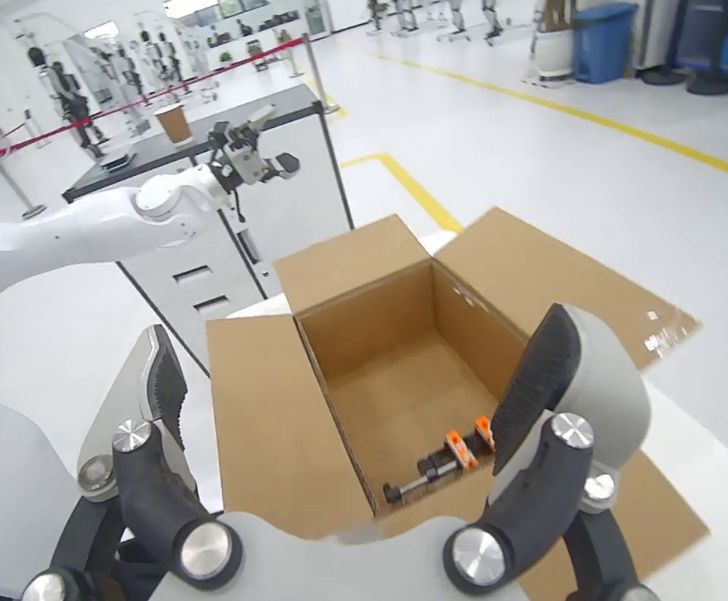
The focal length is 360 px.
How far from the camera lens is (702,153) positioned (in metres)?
2.051

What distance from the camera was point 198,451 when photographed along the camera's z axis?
1.290 meters

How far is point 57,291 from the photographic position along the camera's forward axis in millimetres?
2287

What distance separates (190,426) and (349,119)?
118.11 inches

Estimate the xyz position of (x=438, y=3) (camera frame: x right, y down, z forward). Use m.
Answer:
(1.169, -4.547, 5.303)

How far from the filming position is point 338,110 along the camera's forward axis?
11.819 feet

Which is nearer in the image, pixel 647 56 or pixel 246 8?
pixel 647 56

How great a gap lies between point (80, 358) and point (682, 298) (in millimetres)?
2694

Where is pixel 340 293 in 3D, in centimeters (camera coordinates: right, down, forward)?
(-3.5, -0.3, 52.8)

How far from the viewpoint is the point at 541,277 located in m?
0.439

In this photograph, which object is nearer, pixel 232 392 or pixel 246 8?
pixel 232 392

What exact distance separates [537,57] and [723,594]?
4064 mm

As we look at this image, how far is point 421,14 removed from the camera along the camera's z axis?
209.82 inches

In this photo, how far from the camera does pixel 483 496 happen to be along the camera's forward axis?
1.004ft

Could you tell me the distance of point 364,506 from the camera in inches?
12.15

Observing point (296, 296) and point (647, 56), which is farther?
point (647, 56)

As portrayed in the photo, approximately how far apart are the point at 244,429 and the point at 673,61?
4.271m

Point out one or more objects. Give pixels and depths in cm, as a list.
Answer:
- paper cup (174,126): 89.5 cm
- box (368,306): 56.0 cm
